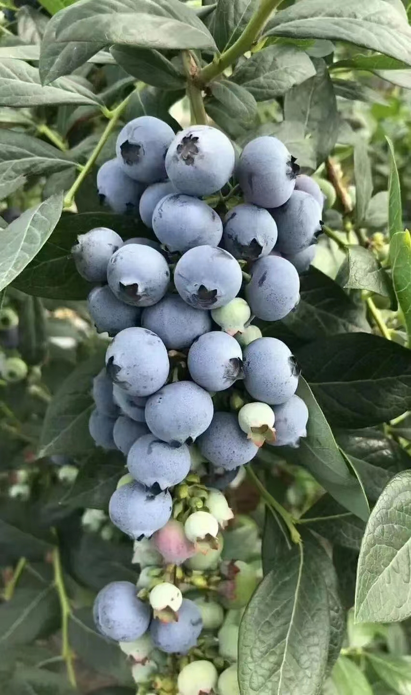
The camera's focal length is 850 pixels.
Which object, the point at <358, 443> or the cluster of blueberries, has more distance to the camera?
point at <358, 443>
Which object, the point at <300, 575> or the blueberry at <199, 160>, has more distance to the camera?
point at <300, 575>
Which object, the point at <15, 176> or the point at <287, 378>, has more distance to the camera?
point at <15, 176>
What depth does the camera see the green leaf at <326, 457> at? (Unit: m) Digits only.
0.226
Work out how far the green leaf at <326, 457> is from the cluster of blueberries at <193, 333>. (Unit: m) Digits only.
0.050
